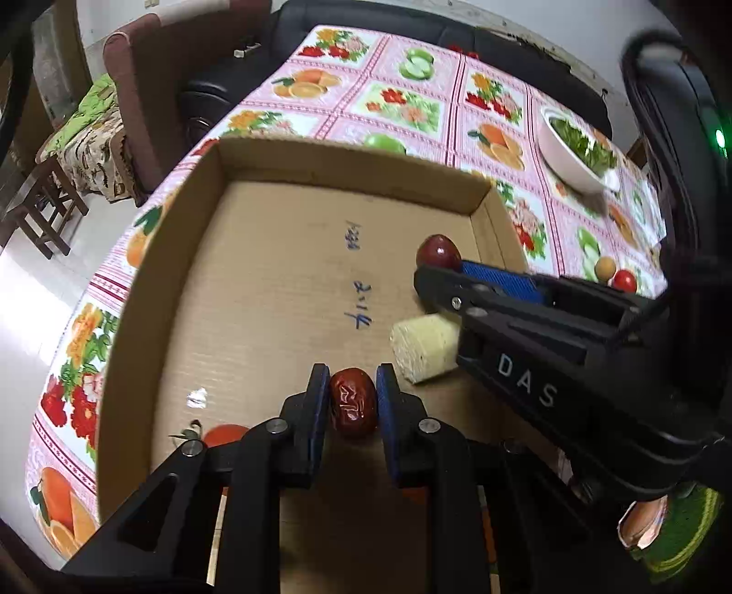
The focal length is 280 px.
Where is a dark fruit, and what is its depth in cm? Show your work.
Location: (435, 250)
Edge pixels: (418, 248), (460, 254)
Span in the image = sqrt((460 - 418)^2 + (254 - 248)^2) = 42 px
Real span ≈ 2.3 cm
Depth = focal length * real span / span in the image = 280 * 2.3 / 42 = 15.3 cm
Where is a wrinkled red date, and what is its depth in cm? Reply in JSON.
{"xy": [354, 415], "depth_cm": 10.7}
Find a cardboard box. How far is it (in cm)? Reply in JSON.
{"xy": [250, 283], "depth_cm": 14.9}
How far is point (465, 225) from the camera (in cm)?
19.9
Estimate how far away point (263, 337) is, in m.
0.137
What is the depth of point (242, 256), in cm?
15.6
